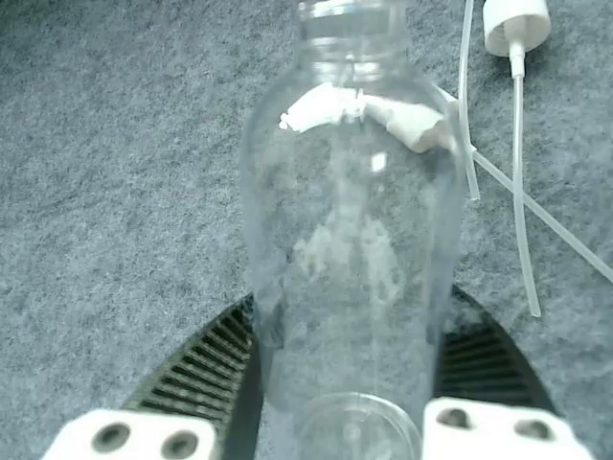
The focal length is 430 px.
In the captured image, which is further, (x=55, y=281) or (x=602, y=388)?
(x=55, y=281)

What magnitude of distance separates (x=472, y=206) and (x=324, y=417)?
102 millimetres

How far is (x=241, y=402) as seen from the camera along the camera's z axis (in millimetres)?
93

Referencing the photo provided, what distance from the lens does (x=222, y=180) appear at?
202 mm

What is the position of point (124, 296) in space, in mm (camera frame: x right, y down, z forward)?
(-86, 30, 203)

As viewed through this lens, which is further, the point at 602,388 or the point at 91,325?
the point at 91,325

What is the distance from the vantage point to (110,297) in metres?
0.205

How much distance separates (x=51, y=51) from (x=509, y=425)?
298mm

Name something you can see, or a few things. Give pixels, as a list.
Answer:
- clear bottle [354, 241]

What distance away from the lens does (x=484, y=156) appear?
0.558 ft

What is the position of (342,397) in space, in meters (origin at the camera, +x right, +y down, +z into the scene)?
(0.008, 0.039, 0.102)

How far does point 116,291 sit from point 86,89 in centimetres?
11.8

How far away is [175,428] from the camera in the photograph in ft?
0.248

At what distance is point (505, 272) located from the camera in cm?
15.9

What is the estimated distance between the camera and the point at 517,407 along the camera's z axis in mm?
80

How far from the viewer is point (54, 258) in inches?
8.69

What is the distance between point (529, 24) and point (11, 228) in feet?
0.863

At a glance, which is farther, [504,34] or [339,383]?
[504,34]
